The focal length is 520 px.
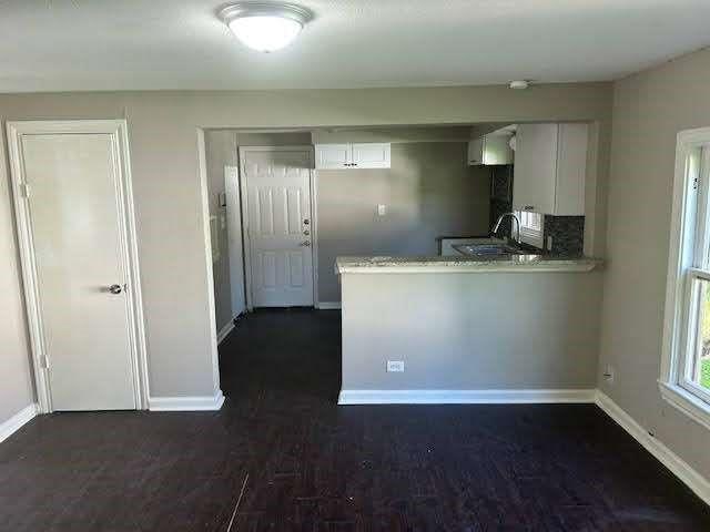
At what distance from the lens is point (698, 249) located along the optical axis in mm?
2660

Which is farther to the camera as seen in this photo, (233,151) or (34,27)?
(233,151)

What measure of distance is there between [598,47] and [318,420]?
273 cm

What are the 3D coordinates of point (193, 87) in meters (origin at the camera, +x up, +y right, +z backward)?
(1.13, -1.02, -3.28)

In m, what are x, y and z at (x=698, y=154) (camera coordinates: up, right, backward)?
(0.56, 1.72, -2.60)

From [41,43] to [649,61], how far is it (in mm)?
2962

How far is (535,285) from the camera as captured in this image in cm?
365

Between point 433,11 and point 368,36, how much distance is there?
0.38 m

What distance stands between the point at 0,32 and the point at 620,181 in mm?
3387

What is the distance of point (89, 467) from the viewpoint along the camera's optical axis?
3.00 meters

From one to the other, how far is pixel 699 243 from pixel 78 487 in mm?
3507

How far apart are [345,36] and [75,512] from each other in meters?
2.60

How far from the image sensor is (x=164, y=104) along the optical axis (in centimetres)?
340

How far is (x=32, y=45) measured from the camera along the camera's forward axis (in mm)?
2254

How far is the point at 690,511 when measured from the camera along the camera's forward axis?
8.17ft

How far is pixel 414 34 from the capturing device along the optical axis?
216cm

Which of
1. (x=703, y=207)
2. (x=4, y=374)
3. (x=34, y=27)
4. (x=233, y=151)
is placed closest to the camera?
(x=34, y=27)

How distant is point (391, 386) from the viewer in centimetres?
379

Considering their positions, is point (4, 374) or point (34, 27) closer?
point (34, 27)

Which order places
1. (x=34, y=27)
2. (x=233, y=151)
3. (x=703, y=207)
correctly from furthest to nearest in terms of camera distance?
(x=233, y=151) > (x=703, y=207) > (x=34, y=27)

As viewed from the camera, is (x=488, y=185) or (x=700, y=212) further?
(x=488, y=185)

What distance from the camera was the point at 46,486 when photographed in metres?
2.81

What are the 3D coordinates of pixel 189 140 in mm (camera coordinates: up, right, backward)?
(834, -1098, -3438)
